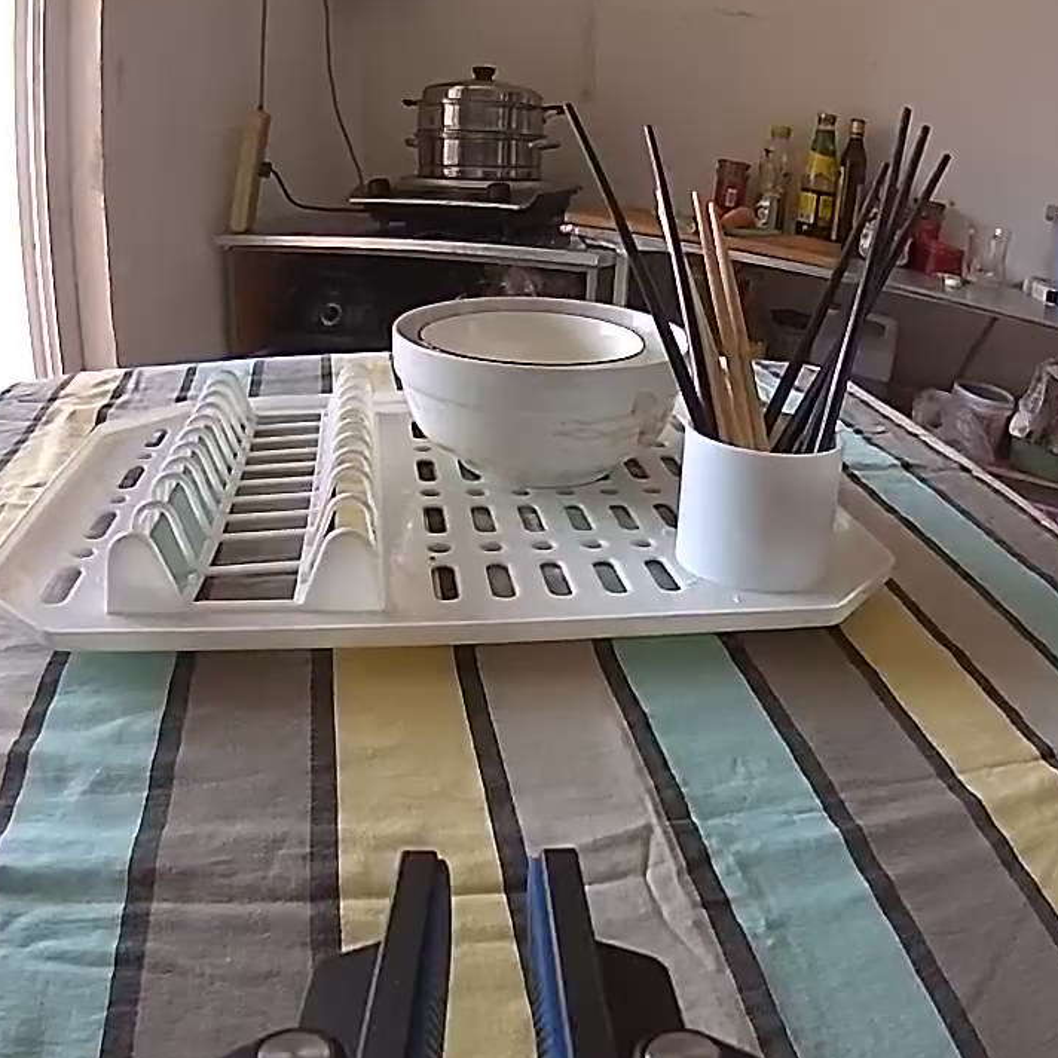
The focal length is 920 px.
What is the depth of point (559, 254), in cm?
133.6
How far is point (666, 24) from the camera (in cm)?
150.0
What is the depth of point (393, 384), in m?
0.626
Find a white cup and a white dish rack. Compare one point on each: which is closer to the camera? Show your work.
White cup: pixel (760, 517), depth ~ 35.2 cm
White dish rack: pixel (231, 517), depth ~ 42.2 cm
Depths: 35.2 < 42.2
Answer: white cup
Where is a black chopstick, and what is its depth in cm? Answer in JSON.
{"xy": [694, 416], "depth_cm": 37.5}
